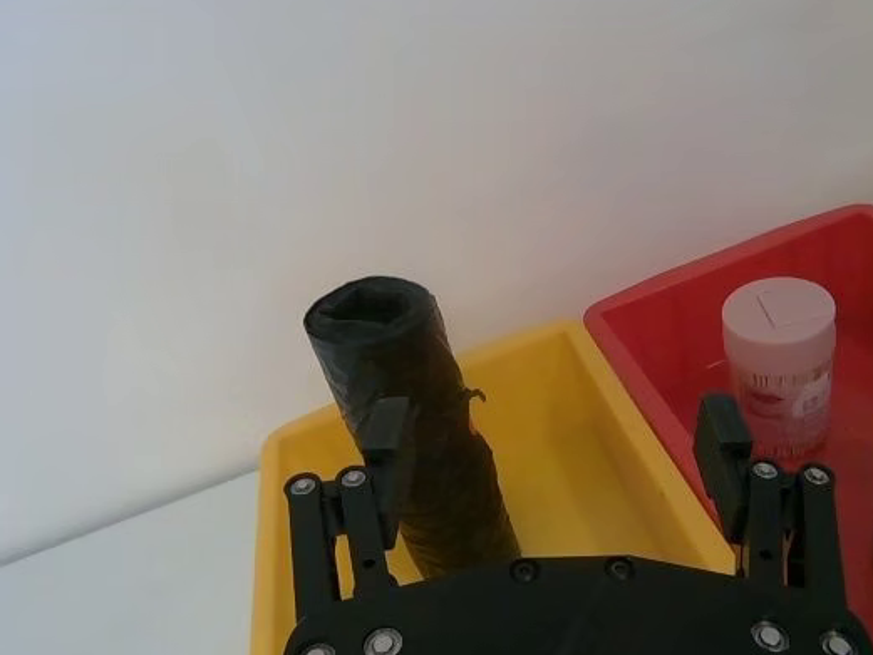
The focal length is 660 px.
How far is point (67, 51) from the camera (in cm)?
27.3
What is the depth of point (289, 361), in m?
0.401
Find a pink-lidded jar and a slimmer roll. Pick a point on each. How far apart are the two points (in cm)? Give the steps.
Pink-lidded jar: at (780, 335), depth: about 29.5 cm
Slimmer roll: at (377, 335), depth: about 22.6 cm
Difference across the image: about 16.4 cm
Depth difference = 29.5 - 22.6 = 6.9 cm
Total distance = sqrt(difference across the image^2 + depth difference^2) = sqrt(16.4^2 + 6.9^2) = 17.8 cm
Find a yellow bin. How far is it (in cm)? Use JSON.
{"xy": [590, 481], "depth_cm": 36.6}
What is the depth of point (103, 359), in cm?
36.2
